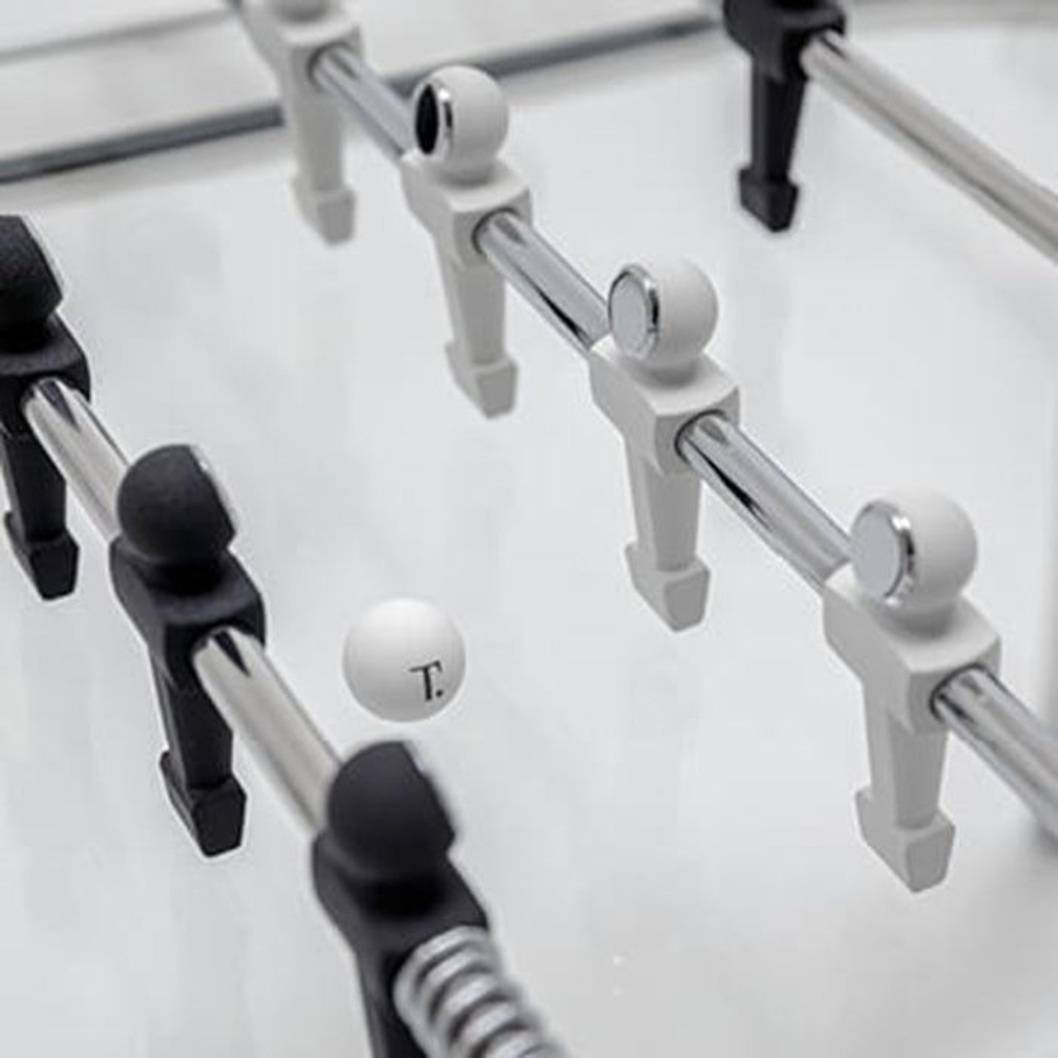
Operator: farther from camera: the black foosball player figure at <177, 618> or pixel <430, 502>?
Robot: pixel <430, 502>
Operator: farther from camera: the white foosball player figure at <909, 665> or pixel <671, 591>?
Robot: pixel <671, 591>
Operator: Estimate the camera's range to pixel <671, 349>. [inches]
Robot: 45
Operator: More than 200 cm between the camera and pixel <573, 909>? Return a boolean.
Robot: False
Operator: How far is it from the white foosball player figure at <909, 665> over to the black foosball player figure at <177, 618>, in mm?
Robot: 195
